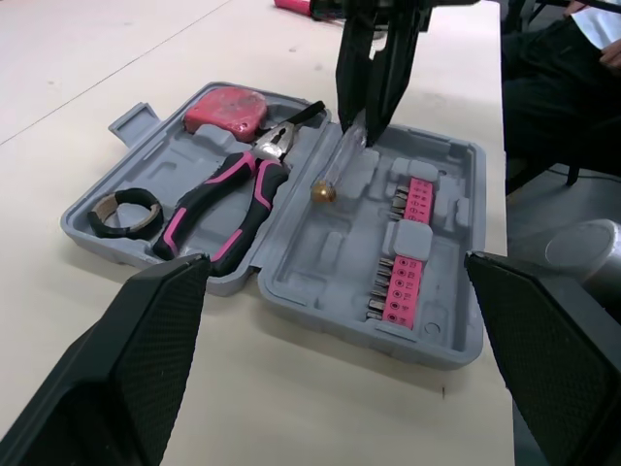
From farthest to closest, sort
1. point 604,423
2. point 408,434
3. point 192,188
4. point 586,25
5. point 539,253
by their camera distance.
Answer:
point 586,25 → point 539,253 → point 192,188 → point 408,434 → point 604,423

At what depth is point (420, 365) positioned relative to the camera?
199 millimetres

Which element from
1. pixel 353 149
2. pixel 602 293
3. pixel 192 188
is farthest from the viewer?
pixel 602 293

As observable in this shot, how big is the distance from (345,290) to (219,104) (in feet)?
0.65

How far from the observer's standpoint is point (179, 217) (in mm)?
232

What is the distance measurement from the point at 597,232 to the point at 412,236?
228 millimetres

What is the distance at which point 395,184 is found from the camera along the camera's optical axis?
0.28 metres

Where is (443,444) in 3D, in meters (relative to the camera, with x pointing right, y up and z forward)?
(0.061, -0.096, 0.176)

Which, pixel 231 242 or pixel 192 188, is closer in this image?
pixel 231 242

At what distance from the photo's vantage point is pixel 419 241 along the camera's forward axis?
231 mm

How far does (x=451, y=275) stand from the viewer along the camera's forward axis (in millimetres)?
229

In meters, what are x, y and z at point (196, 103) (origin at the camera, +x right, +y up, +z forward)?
(-0.097, 0.112, 0.319)

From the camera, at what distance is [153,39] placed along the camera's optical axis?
18.09 inches

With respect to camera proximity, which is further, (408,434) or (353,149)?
(353,149)

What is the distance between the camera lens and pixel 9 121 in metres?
0.33

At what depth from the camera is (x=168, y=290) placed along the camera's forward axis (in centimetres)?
7.3

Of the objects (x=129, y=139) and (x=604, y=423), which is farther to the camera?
(x=129, y=139)

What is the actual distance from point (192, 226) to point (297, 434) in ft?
0.45

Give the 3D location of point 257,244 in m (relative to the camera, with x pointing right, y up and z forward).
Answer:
(-0.032, -0.005, 0.227)

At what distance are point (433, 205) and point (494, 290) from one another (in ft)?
0.59

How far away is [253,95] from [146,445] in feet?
1.01

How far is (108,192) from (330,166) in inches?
5.89

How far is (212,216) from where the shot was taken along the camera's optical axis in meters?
0.25
